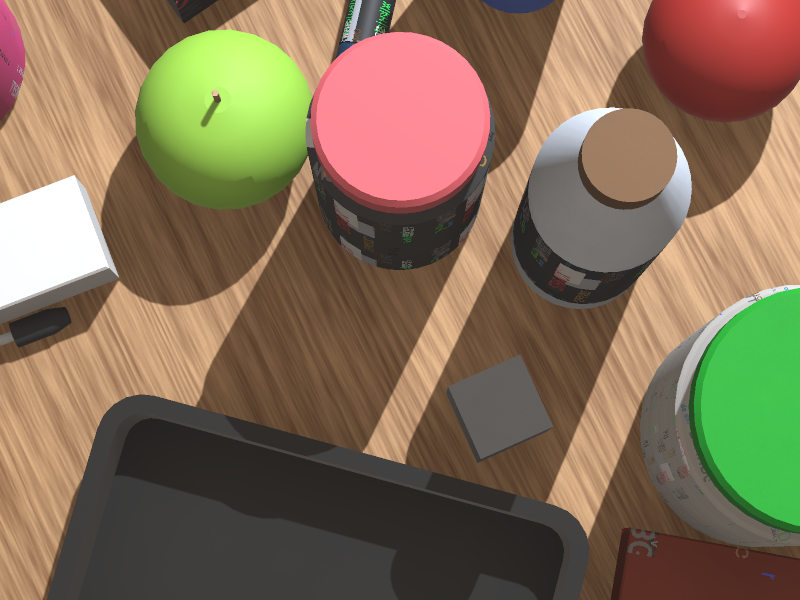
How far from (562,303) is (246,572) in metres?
0.162

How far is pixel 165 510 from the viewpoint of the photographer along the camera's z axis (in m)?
0.717

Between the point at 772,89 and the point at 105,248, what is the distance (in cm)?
26.4

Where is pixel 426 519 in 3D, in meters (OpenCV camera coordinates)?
(0.010, 0.086, 0.717)

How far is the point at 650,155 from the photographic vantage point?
0.577 m

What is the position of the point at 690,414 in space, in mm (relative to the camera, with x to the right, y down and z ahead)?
(98, 38, 619)

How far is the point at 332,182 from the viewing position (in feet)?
2.056

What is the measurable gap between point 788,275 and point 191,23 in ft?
0.856

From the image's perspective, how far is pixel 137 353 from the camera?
729mm

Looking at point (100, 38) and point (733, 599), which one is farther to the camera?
point (100, 38)

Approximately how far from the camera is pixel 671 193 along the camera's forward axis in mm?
605

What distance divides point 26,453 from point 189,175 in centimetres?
13.2

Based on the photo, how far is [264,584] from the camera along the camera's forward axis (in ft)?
2.340

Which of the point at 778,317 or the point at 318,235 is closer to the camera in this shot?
the point at 778,317

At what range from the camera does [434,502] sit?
2.355ft

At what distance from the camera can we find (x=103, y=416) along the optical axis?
695 millimetres
